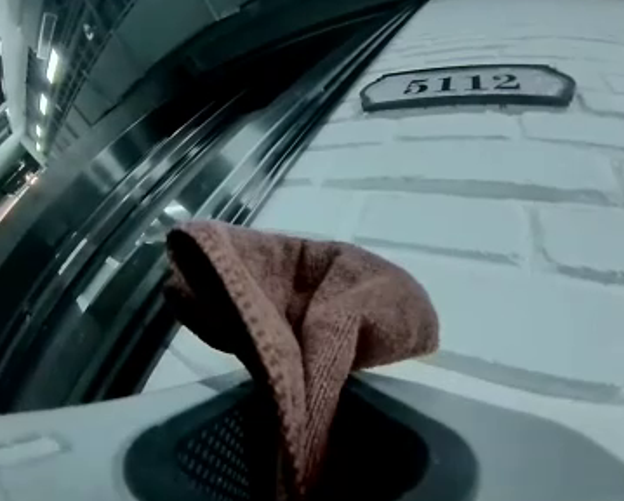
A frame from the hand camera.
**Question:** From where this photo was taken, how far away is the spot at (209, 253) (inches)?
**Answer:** 2.8 inches

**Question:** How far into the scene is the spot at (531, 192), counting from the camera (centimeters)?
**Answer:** 15.5 centimeters

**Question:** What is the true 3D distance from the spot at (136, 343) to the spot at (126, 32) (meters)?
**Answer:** 2.999 meters

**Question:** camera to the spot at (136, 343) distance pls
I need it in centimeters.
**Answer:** 18.2 centimeters

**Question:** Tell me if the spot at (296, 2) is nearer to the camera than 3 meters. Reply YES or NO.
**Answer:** YES

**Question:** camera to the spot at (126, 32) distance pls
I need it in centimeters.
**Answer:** 165.4 centimeters

